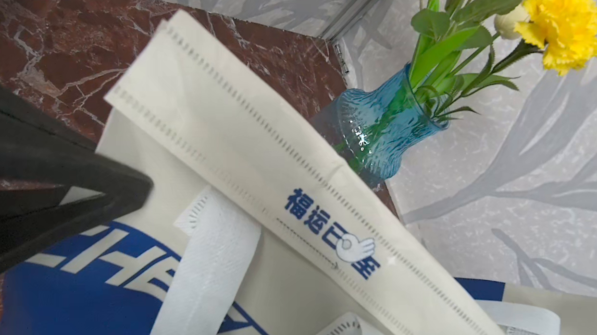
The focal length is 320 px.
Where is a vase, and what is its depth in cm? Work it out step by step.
Location: (372, 124)
Edges: (355, 89), (408, 147)
Span in the image = √((408 - 355)² + (147 - 89)²) = 79 px
Physical span ≈ 9.9 cm
Distance = focal length · physical span / span in the image = 320 · 9.9 / 79 = 40.1 cm
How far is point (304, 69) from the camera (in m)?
0.57
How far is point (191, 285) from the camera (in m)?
0.13
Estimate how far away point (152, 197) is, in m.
0.14
